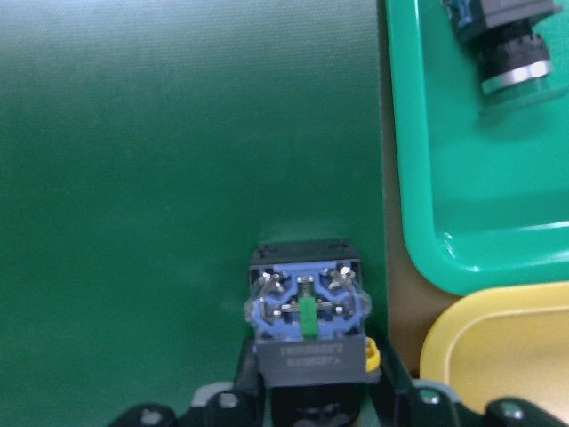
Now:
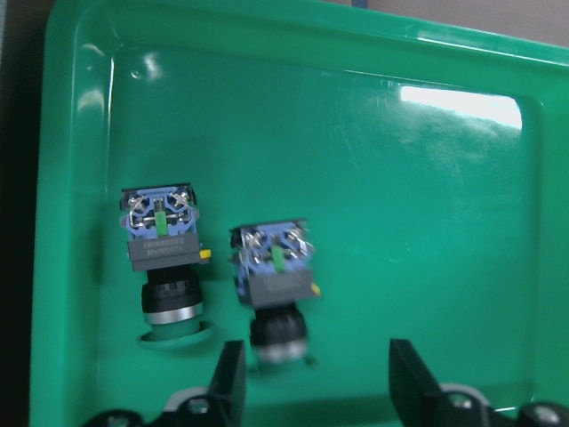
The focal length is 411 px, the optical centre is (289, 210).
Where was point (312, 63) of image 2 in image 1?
out of view
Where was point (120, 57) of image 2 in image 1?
out of view
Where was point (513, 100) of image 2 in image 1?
out of view
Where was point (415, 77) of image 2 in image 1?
out of view
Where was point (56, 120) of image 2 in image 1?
out of view
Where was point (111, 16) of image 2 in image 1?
out of view
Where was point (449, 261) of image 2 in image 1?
out of view
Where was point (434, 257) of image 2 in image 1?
out of view
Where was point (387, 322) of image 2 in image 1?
out of view
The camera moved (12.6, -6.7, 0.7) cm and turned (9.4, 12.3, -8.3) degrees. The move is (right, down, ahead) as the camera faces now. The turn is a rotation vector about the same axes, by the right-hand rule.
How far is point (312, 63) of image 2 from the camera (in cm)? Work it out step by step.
Match in image 1: out of view, so can't triangulate
Estimated depth ≈ 24.3 cm
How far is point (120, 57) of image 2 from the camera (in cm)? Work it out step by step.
Match in image 1: out of view, so can't triangulate
Estimated depth ≈ 21.8 cm
